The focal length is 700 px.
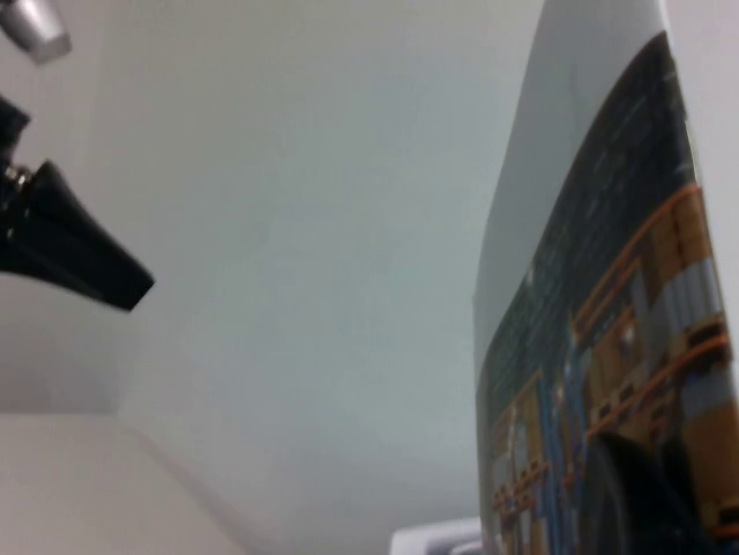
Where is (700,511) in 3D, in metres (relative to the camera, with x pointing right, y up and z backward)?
(0.043, -0.028, -0.089)

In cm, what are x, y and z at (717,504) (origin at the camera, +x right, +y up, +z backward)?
(4.6, -2.8, -9.0)

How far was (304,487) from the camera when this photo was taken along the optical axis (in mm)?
886

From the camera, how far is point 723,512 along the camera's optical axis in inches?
3.50

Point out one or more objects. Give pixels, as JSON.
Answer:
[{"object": "book", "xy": [601, 323]}]

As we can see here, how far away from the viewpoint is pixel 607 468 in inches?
3.97

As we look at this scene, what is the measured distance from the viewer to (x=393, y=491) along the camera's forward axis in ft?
2.604

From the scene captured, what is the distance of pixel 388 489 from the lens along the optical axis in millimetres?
798

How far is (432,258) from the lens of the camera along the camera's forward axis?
746mm

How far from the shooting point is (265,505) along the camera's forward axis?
937 millimetres

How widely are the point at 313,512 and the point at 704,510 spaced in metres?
0.834

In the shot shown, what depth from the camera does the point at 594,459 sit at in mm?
110
